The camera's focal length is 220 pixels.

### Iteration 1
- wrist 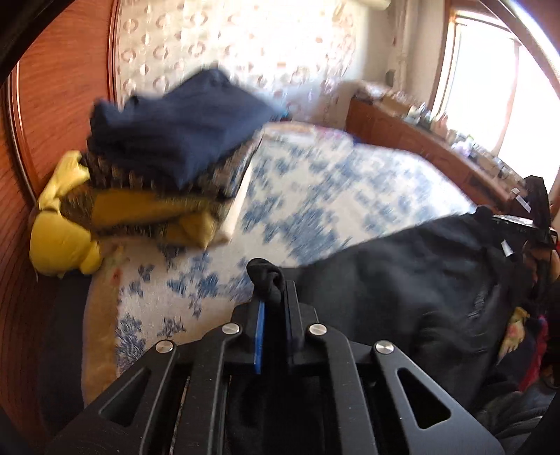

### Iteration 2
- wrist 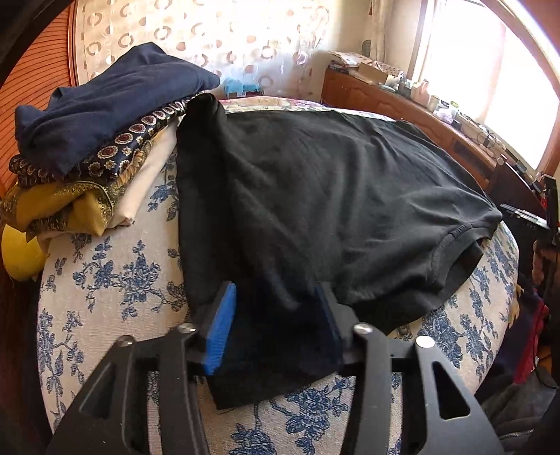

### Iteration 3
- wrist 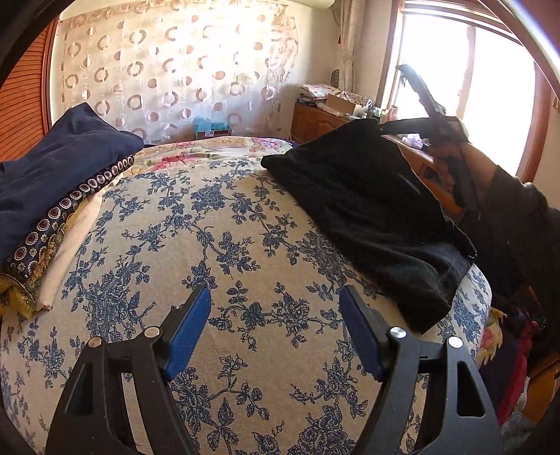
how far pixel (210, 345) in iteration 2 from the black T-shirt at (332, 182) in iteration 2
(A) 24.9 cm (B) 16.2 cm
B

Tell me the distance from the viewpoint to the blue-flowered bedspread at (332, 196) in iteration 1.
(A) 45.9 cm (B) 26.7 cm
B

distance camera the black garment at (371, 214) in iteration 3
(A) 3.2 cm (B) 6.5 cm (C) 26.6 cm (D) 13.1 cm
C

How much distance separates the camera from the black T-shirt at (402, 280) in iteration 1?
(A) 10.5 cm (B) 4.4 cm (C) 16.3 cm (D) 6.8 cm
C

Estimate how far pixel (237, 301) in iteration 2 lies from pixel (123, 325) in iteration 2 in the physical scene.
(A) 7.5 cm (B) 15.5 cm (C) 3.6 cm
A

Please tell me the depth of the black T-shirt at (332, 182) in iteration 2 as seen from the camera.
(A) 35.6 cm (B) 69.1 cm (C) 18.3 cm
C

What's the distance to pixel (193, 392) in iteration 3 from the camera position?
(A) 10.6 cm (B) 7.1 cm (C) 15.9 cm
A

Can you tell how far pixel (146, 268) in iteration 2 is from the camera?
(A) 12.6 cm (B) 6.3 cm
A

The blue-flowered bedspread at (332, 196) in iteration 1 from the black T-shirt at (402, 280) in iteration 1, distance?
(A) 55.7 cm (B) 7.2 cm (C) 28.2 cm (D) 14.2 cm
D

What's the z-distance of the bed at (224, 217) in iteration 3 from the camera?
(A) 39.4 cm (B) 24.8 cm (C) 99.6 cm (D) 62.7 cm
B

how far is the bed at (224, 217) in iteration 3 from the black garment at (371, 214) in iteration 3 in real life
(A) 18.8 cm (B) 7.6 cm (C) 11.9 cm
A

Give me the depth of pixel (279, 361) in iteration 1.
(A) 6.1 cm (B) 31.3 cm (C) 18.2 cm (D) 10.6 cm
D

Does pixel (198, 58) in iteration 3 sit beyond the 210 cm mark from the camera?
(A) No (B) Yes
A

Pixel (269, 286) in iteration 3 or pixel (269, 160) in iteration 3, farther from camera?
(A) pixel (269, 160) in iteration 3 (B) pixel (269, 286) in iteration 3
A

